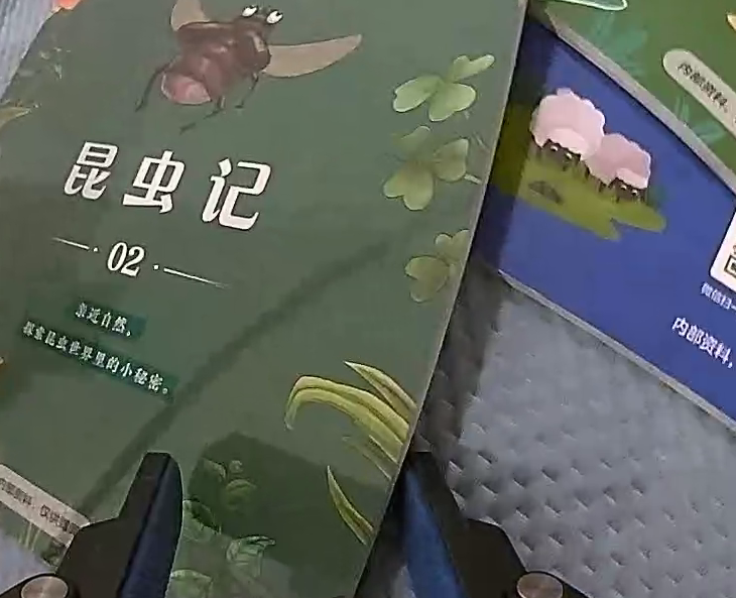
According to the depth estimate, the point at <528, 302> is 13 centimetres from the camera.
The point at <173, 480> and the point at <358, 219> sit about 6 centimetres from each other.
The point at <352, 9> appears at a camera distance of 14 centimetres.
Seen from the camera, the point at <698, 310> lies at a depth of 12 centimetres.
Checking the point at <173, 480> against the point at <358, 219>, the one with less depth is the point at <173, 480>.
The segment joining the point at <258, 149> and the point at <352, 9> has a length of 4 centimetres.
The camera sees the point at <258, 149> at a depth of 14 centimetres.
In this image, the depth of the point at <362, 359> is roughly 12 centimetres.
